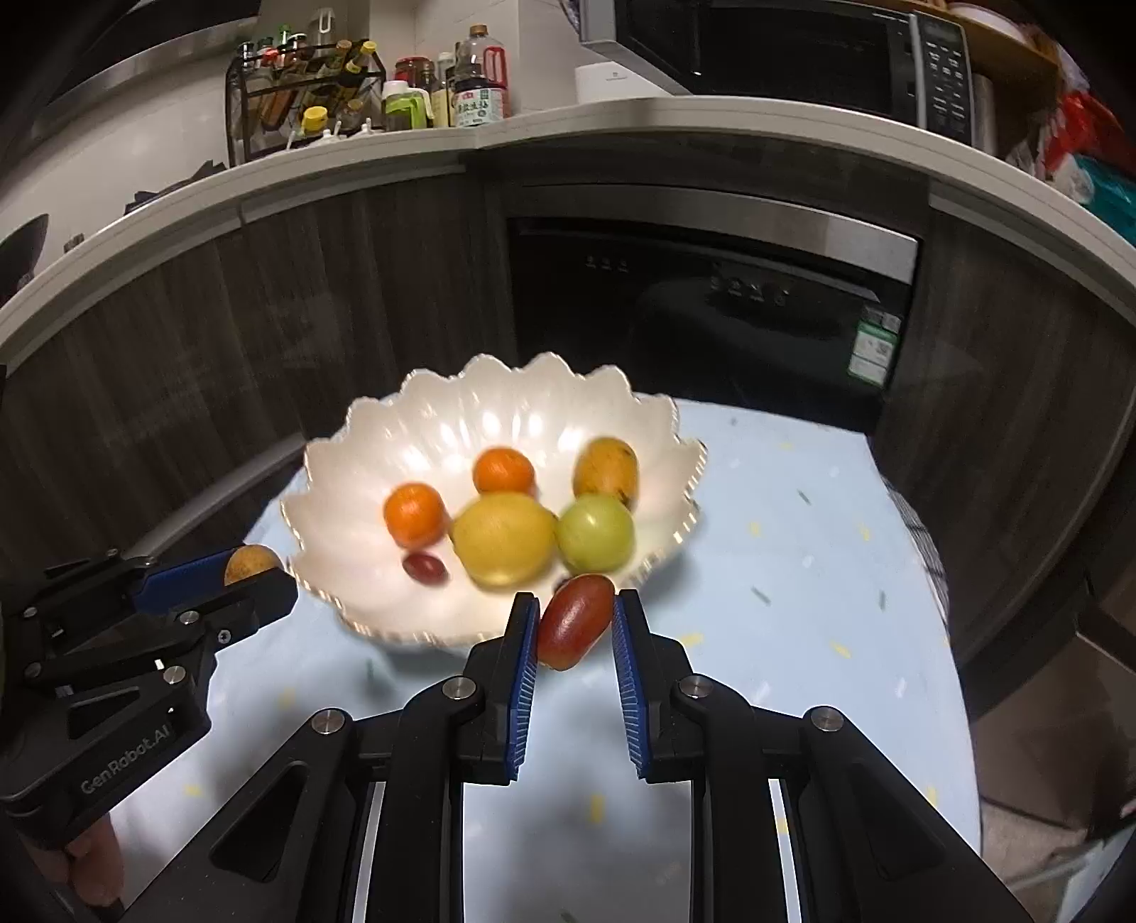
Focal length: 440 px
in the picture, is the scalloped white bowl seen at (427, 434) down or up relative to the smooth red oval fruit seen at (581, 607)?
Up.
Relative to where the smooth red oval fruit seen at (581, 607) is, is the green fruit seen at (593, 530) closer to the lens or farther from it?
Farther.
Is the smooth red oval fruit seen at (581, 607) at a larger or smaller distance from the camera than the scalloped white bowl seen at (427, 434)? Say farther or closer.
Closer.
